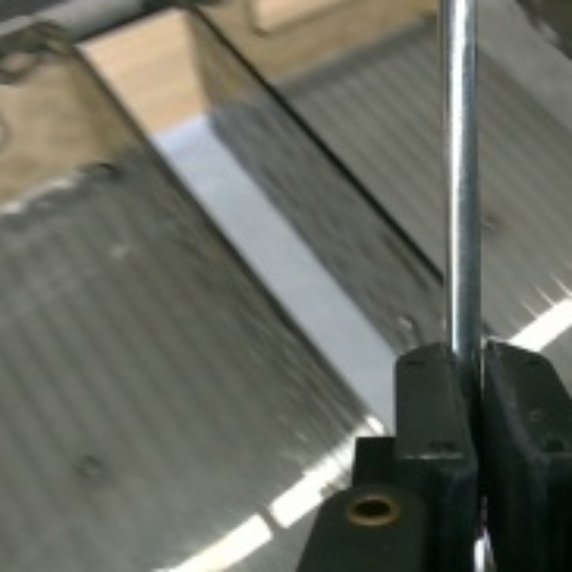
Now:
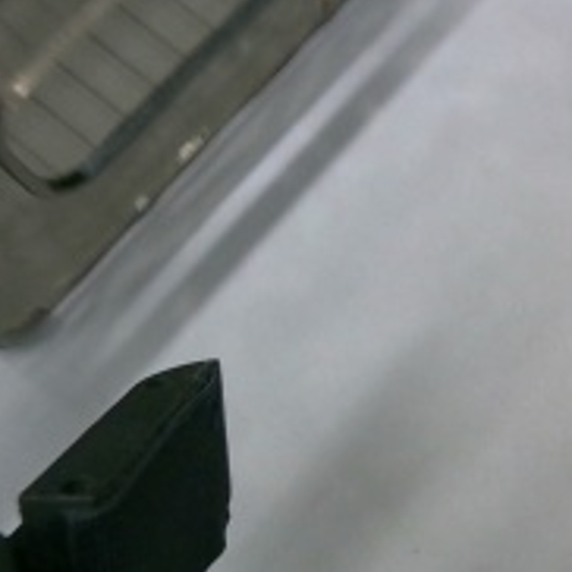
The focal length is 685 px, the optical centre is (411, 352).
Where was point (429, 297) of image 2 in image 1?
out of view
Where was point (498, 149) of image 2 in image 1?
out of view
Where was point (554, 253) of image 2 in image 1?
out of view
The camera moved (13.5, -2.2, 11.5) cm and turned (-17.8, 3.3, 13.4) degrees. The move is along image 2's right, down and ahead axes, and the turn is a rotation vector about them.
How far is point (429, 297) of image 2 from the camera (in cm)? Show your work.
In image 1: out of view, so can't triangulate
Estimated depth ≈ 16.3 cm
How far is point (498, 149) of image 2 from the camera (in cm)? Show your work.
In image 1: out of view, so can't triangulate
Estimated depth ≈ 17.0 cm
